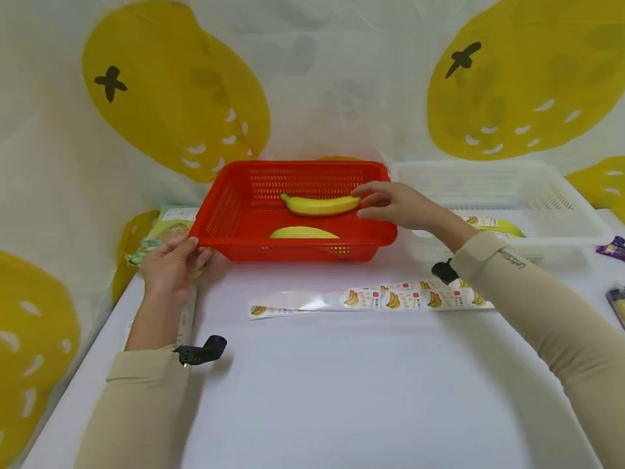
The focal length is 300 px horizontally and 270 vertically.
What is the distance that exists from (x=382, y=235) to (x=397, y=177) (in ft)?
0.47

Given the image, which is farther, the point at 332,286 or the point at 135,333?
the point at 332,286

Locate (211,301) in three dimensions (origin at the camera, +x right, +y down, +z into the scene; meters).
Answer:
(-0.174, 0.130, 0.552)

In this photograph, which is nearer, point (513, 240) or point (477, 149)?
point (513, 240)

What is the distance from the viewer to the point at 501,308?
0.32m

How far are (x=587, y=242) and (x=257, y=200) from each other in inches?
27.62

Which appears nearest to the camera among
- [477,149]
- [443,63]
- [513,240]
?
[443,63]

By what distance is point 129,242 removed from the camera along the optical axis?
646 mm

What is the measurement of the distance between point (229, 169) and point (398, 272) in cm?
42.4

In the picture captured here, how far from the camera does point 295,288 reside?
1.795 ft

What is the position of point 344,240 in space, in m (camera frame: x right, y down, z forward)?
(0.064, 0.013, 0.589)

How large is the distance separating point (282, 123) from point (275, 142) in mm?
54

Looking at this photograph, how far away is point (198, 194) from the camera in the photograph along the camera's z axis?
0.71m

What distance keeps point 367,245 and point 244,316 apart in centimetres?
26.1

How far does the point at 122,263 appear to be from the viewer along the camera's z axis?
0.60m

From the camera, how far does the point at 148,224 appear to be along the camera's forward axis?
70.4 cm

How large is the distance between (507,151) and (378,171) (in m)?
0.27

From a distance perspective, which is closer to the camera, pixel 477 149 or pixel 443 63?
pixel 443 63

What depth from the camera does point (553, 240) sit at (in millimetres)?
555

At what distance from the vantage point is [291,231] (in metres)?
0.61

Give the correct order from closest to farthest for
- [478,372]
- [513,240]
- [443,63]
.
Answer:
[478,372]
[443,63]
[513,240]

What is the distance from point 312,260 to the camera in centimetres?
57.9

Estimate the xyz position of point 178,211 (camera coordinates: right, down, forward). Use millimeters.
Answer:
(-280, -53, 673)
